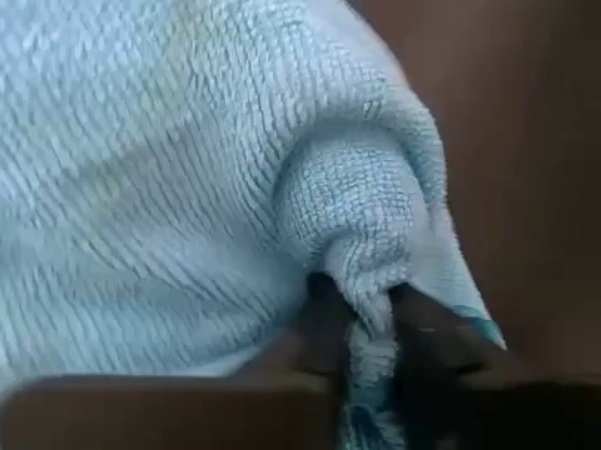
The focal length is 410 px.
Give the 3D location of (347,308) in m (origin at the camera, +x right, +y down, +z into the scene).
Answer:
(0.011, 0.018, 0.089)

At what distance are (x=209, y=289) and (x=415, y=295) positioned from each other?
5.7 centimetres

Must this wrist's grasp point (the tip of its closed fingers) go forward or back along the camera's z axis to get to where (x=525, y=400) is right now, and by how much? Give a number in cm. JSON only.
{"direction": "back", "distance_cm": 6.6}

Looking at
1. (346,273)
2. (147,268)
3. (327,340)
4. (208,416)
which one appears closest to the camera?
(208,416)

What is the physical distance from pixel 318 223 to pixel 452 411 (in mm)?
53

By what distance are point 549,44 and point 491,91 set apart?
2.7 centimetres

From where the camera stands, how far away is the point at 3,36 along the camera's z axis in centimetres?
12.2

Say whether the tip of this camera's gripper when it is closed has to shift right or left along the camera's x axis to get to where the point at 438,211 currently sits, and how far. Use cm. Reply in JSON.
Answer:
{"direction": "right", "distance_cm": 2.0}

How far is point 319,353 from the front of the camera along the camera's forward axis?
0.065 meters

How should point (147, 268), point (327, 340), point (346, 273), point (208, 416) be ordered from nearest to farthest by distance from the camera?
point (208, 416) < point (327, 340) < point (346, 273) < point (147, 268)

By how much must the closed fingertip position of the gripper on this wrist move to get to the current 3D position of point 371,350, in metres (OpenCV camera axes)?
(-0.001, 0.008, -0.018)

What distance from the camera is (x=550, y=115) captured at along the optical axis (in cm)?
12.5

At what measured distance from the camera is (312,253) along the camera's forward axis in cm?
10.4

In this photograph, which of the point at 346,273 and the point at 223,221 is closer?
the point at 346,273

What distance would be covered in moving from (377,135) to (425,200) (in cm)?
2.1

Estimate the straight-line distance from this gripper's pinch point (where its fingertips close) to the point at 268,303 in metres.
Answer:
0.027

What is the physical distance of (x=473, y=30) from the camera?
132mm

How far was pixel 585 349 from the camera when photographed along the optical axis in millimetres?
112

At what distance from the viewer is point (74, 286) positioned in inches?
4.62

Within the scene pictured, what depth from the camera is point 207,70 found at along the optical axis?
4.44 inches

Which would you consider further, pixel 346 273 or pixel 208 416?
pixel 346 273

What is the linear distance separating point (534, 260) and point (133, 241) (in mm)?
117

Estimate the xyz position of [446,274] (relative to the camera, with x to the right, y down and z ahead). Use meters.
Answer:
(0.039, 0.013, 0.106)

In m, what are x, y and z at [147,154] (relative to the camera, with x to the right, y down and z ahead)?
(-0.043, -0.020, 0.117)

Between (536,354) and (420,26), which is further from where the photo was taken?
(420,26)

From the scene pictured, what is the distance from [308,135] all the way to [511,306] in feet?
0.252

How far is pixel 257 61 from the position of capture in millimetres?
107
